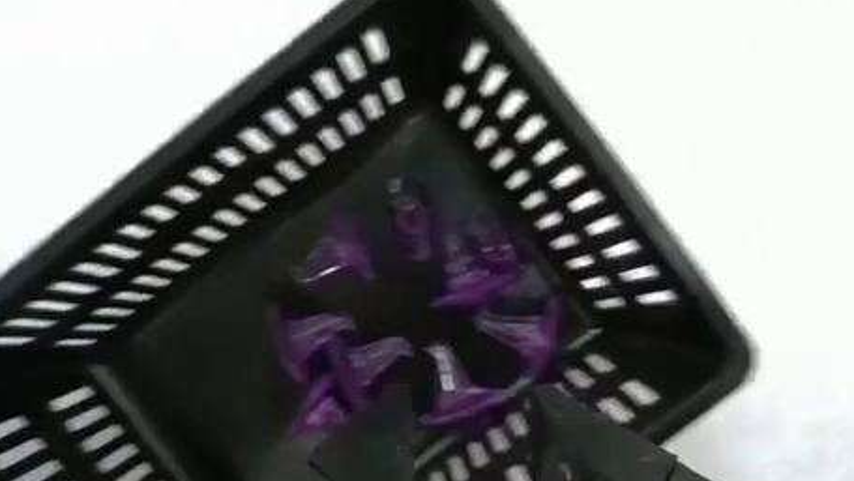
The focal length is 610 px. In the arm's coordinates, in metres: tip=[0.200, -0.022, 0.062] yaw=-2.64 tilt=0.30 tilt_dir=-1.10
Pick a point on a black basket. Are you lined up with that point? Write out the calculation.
Black basket: at (55, 319)
Where the gripper would land: (451, 361)
Offset right in the image ≈ -0.099 m
Offset up in the image ≈ 0.015 m
Image right, in the arm's axes = (cos(yaw), sin(yaw)) = (cos(-2.64), sin(-2.64)) = (-0.877, -0.481)
Image up, in the arm's axes = (-sin(yaw), cos(yaw)) = (0.481, -0.877)
Move = offset right · image right + offset up · image up = -0.099 · (-0.877, -0.481) + 0.015 · (0.481, -0.877) = (0.094, 0.034) m
New position = tip + move = (0.200, -0.022) + (0.094, 0.034) = (0.294, 0.012) m
Length of the move = √(0.094² + 0.034²) = 0.100 m
Lined up (within 0.02 m)? 0.100 ≥ 0.02, so no
